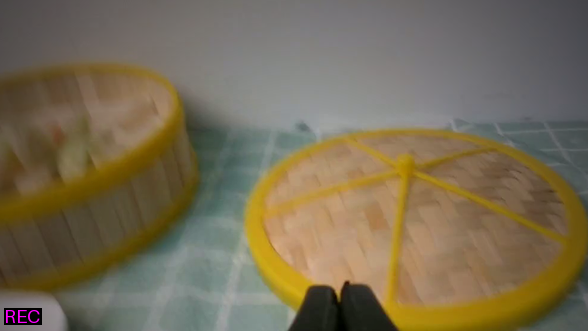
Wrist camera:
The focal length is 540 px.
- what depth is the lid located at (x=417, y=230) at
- 37.0 centimeters.
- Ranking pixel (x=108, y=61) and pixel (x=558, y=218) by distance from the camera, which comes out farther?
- Pixel (x=108, y=61).
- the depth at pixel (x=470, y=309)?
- 32.0 centimeters.
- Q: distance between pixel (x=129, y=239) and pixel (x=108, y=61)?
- 24.0 centimeters.
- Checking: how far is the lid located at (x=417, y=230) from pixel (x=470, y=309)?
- 6.8 centimeters.
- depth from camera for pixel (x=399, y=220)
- 37.8 centimeters.
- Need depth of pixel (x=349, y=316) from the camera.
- 9.8 centimeters.
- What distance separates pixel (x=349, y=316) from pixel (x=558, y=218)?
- 33.4 centimeters.
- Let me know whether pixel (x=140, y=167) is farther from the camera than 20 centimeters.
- Yes.
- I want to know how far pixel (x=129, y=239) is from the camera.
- 42.8 centimeters.
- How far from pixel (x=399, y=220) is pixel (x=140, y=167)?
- 20.0 centimeters.
